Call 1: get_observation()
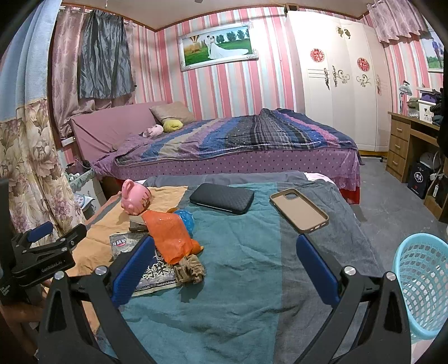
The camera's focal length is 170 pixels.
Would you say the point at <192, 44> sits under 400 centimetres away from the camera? yes
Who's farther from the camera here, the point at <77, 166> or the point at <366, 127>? the point at <366, 127>
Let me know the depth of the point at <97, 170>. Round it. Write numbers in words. one hundred nineteen centimetres
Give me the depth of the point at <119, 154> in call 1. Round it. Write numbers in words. one hundred nineteen centimetres
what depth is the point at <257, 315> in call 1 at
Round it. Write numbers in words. sixteen centimetres
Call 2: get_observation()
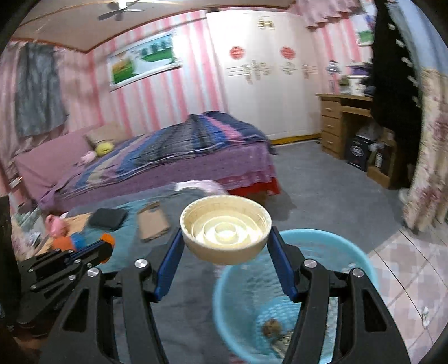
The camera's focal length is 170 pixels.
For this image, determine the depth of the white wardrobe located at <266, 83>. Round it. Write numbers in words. two hundred two centimetres
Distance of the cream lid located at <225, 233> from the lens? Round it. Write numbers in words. eleven centimetres
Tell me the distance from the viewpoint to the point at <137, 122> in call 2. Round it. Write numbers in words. two hundred fifty-eight centimetres
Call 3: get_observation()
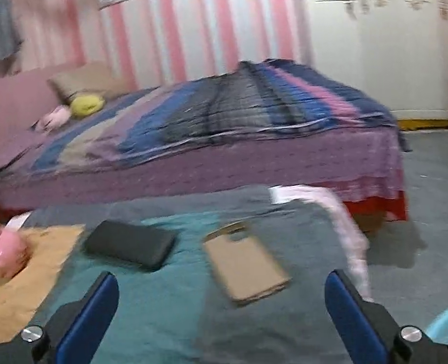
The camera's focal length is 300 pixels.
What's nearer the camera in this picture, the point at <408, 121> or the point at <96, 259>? the point at <96, 259>
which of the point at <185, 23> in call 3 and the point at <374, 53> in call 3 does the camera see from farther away the point at <185, 23> in call 3
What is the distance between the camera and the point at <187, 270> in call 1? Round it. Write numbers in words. twenty-three centimetres
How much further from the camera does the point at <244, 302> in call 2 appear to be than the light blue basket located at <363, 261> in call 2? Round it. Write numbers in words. nine centimetres
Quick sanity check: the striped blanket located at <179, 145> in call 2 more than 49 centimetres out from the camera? yes
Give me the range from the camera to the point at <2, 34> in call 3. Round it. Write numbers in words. one hundred sixty centimetres
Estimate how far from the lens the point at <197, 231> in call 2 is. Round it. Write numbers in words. eleven centimetres
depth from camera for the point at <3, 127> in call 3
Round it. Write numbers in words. one hundred sixty-eight centimetres
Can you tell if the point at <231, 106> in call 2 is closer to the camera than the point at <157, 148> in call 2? no
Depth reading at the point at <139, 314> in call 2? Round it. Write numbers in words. four centimetres
